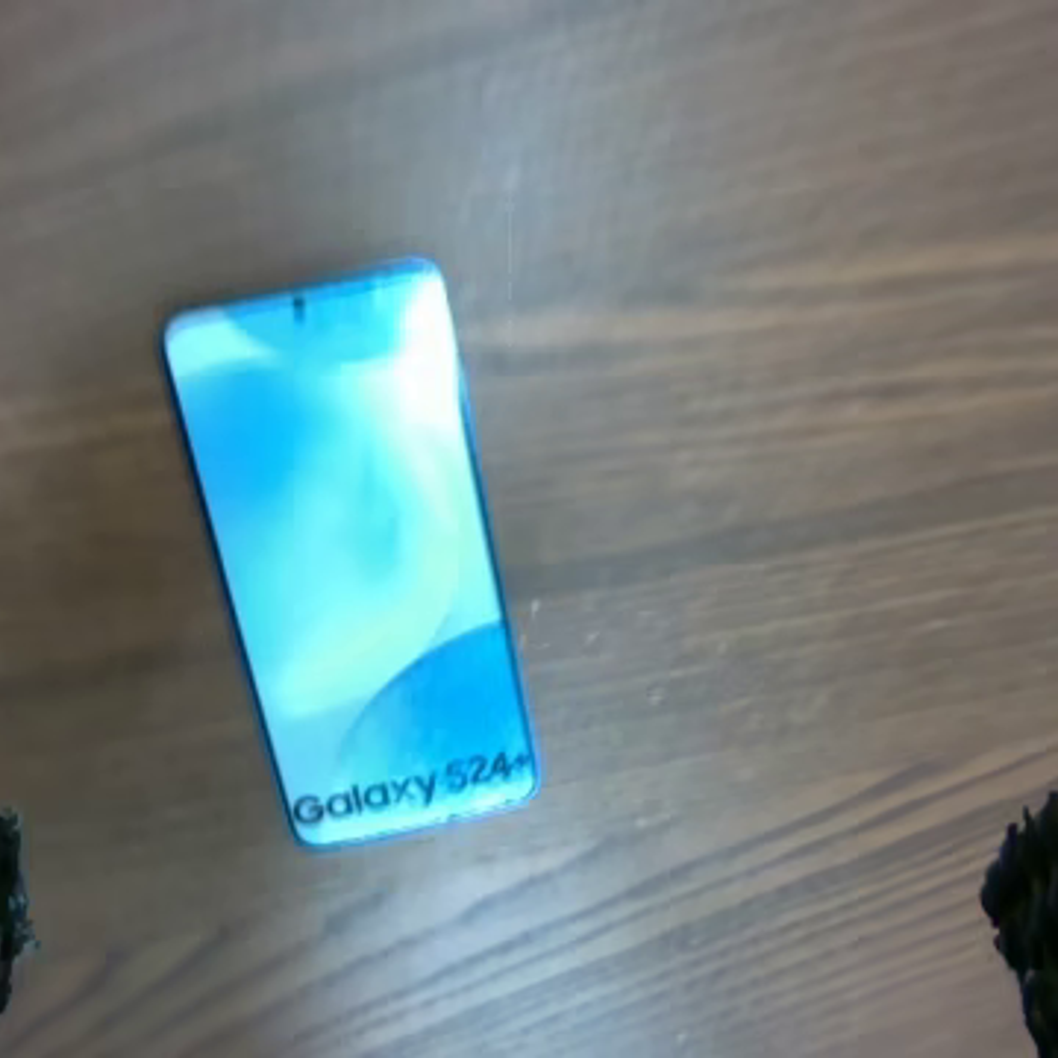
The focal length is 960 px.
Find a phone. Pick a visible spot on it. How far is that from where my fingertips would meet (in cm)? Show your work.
Where the fingertips would meet: pixel (474, 868), depth ≈ 9.5 cm
Phone: pixel (315, 371), depth ≈ 24.8 cm
Ahead = object depth - fingertip depth = 24.8 - 9.5 = 15.3 cm
Right of the fingertips ≈ -4.3 cm
Down from the fingertips ≈ -7.5 cm
Straight-line distance = √(ahead² + right² + down²) = √(15.3² + (-4.3)² + (-7.5)²) = 17.6 cm
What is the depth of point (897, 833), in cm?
31.5
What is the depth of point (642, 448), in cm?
27.5
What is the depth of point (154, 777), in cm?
27.6
